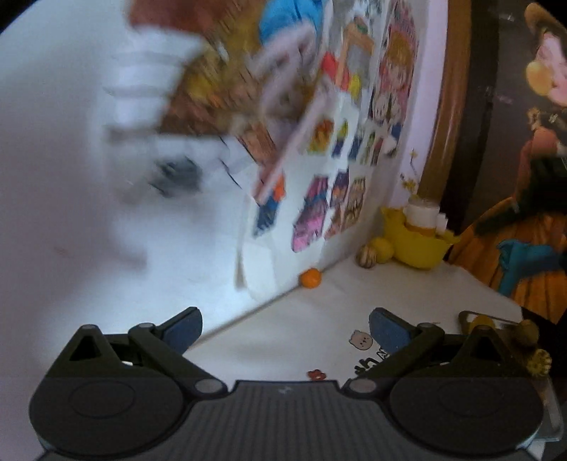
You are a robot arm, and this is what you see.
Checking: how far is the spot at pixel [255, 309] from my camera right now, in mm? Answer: 353
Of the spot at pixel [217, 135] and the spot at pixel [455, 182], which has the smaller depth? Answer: spot at pixel [217, 135]
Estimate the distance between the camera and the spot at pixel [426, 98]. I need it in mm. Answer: 577
